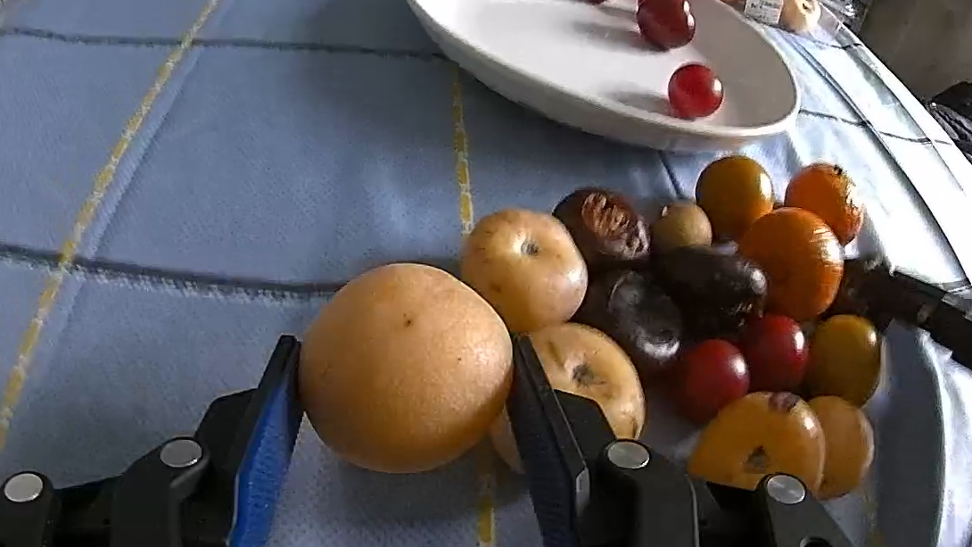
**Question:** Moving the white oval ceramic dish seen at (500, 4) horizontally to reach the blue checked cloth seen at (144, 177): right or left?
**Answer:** Left.

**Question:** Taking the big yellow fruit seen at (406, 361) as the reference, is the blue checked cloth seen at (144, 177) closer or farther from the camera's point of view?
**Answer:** Farther.

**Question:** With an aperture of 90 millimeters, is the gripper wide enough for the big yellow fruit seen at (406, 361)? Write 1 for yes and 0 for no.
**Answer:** 1

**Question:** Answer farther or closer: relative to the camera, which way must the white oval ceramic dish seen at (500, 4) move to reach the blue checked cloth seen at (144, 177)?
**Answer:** Closer.

